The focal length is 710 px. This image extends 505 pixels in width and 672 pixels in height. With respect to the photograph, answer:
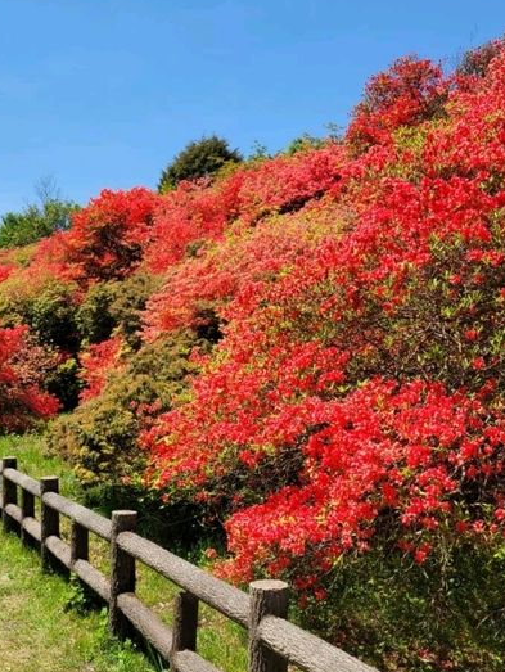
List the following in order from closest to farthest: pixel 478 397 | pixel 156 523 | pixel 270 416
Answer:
pixel 478 397
pixel 270 416
pixel 156 523

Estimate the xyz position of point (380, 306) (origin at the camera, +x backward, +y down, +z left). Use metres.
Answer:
(-6.40, -0.26, -1.15)

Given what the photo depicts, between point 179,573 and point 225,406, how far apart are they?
2.68 meters

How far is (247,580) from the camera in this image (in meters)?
6.08

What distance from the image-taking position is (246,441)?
6.50 m

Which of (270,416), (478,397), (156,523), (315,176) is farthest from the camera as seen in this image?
(315,176)

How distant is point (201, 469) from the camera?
6.96 meters

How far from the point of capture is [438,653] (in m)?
5.40

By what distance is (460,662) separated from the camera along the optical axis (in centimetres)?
531

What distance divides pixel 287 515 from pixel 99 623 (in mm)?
1961

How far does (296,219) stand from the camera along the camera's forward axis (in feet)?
45.8

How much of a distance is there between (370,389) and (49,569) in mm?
4017

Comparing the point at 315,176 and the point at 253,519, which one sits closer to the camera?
the point at 253,519

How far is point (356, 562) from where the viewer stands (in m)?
6.17

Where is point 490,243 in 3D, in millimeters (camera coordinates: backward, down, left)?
(-5637, -722, -1864)

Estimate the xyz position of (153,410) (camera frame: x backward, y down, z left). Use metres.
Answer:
(-9.00, 0.96, 1.27)

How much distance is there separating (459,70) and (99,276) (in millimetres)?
13612

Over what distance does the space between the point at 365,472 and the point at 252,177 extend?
19.7m

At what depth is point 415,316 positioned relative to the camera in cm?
607

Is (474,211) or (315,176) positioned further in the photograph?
(315,176)

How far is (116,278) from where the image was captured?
22.4m

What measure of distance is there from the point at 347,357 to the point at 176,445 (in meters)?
2.10

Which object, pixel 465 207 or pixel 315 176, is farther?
pixel 315 176
